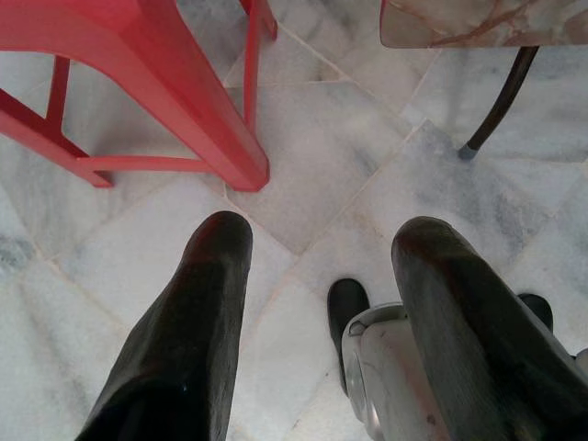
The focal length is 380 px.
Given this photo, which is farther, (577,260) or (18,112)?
(577,260)

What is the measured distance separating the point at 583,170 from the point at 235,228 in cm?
74.6

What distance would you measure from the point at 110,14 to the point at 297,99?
45.8 cm

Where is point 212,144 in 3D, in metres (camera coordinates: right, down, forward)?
(-0.100, -0.093, 0.457)

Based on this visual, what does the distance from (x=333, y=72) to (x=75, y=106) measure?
493mm

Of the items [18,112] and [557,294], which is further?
[557,294]

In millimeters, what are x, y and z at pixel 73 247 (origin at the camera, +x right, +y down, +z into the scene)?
(-404, 50, 680)

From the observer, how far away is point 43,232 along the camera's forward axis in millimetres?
688

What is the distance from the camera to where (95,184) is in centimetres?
66.4

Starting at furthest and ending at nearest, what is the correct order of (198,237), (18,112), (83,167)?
(83,167), (18,112), (198,237)

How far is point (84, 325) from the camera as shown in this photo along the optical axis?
2.173 feet

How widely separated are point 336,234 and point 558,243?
1.227ft

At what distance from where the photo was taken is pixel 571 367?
0.059m

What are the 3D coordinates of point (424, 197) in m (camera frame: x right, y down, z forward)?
(0.228, -0.039, 0.645)

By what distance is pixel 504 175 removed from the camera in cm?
64.0

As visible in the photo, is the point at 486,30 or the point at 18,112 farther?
the point at 18,112

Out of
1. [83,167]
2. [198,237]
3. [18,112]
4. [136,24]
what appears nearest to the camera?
[198,237]

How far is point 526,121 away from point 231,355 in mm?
739

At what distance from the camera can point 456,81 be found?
0.664m

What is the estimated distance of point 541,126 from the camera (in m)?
0.644

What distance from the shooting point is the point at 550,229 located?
0.624 meters

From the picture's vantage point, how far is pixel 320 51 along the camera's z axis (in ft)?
2.263

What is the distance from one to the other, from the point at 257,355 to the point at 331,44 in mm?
575
